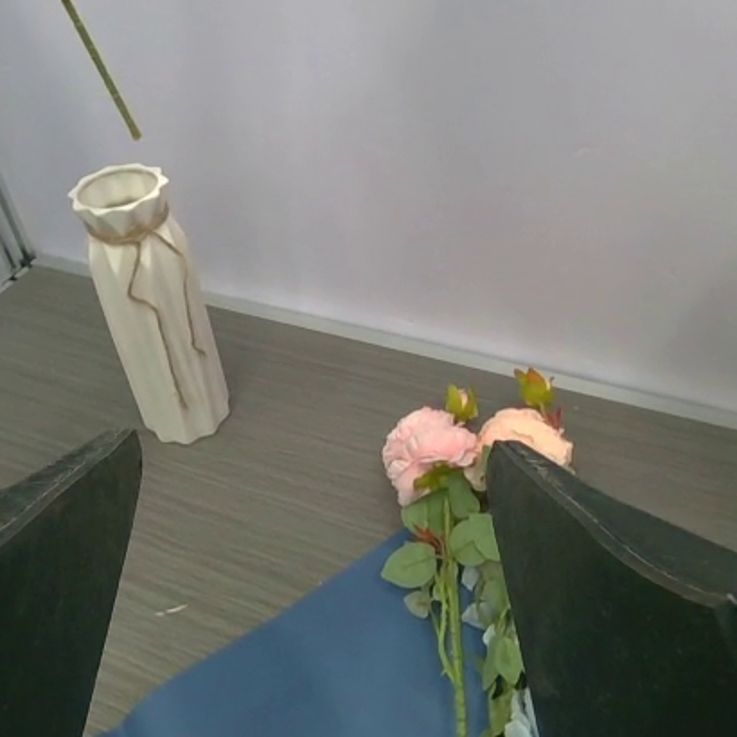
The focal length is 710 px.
### Would the vase make it through a 3 centimeters-wide passage?
no

### Need the vase's length.
The actual length of the vase is close to 24.6 centimeters.

### How far away does the vase sit from the point where this was shot?
The depth of the vase is 53.1 centimeters.

